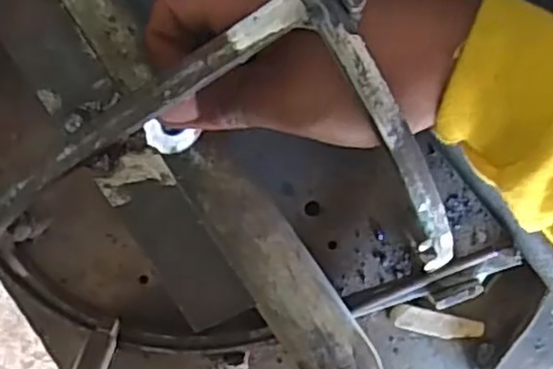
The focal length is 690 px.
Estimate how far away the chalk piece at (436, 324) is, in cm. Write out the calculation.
Edges: (389, 313), (483, 335)
Physical size ≈ 4.8 cm
Size in pixels = sqrt((483 - 389)^2 + (335 - 313)^2) = 97 px
Depth = focal length * physical size / size in pixels = 690 * 4.8 / 97 = 34.1 cm
